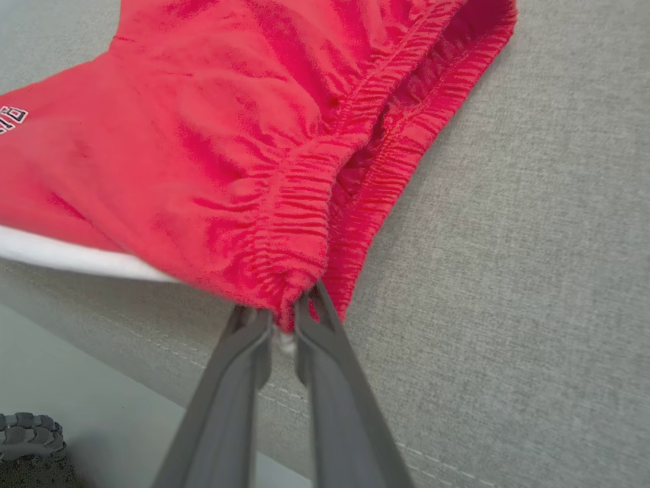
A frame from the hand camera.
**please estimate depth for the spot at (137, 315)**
187 mm

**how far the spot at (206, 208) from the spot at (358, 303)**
75 mm

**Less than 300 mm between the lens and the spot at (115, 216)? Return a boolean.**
True

